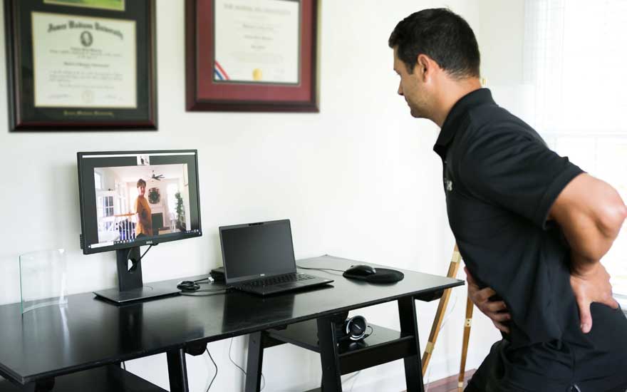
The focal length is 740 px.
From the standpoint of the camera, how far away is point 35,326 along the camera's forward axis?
2.18m

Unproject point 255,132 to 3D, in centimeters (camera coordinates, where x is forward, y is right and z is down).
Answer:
(303, -24, -26)

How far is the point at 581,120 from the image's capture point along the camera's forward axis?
11.7 ft

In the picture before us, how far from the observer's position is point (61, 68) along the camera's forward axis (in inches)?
98.2

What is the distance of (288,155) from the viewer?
124 inches

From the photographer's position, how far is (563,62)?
3592 mm

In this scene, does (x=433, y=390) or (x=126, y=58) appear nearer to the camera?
(x=126, y=58)

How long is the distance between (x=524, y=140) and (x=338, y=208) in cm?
181

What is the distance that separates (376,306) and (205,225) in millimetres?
1053

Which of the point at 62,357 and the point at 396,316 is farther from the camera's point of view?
the point at 396,316

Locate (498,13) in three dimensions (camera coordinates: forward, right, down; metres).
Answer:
(3.86, 0.96, -0.95)

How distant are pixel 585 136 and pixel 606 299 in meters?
1.95

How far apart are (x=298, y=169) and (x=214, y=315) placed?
1.06m

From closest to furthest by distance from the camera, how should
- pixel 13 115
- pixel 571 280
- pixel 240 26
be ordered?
pixel 571 280
pixel 13 115
pixel 240 26

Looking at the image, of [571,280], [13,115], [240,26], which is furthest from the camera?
[240,26]

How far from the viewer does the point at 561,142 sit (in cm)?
366

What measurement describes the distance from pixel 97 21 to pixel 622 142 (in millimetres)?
2380

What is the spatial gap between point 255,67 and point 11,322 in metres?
1.36

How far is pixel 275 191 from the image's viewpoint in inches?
123

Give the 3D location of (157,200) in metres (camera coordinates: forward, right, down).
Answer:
(2.60, -0.55, 0.02)

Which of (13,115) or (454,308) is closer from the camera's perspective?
(13,115)

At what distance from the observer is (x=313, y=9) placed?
3.14 meters

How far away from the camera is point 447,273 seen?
3.87 metres
